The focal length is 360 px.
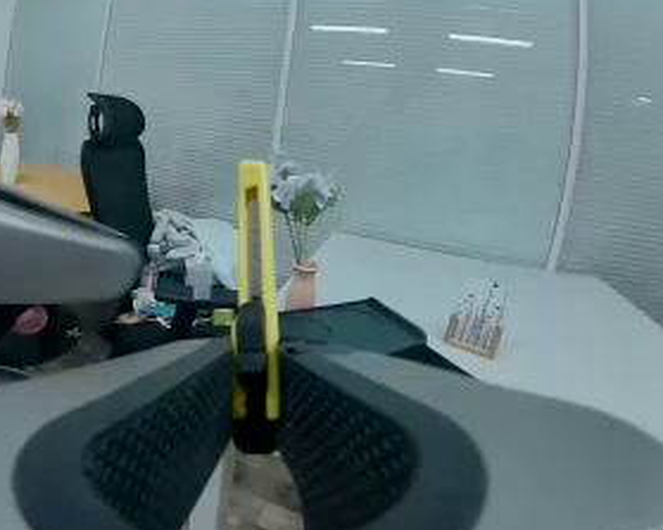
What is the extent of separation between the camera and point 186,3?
1.278m

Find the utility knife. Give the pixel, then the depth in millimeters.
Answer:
[253, 300], 122 millimeters

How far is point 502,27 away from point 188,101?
53.60 inches

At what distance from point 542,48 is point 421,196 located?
2.316ft

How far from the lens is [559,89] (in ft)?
3.681

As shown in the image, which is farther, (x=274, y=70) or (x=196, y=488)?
(x=274, y=70)

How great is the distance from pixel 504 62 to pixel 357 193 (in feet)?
2.418

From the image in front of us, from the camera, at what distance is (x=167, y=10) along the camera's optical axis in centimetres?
130.8

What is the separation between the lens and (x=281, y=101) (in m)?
1.331

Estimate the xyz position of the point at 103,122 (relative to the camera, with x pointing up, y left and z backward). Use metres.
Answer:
(0.394, 0.669, -0.852)

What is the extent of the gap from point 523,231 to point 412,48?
2.601 feet

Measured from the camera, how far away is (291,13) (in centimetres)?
120.6

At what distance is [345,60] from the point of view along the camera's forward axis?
1.240 meters

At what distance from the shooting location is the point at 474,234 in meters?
1.352

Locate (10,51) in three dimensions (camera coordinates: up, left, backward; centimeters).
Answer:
(143.4, 232.7, -161.5)

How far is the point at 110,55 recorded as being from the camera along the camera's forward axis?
1.445 metres

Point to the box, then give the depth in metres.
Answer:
(376, 329), 0.612 metres

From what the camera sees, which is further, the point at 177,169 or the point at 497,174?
the point at 177,169
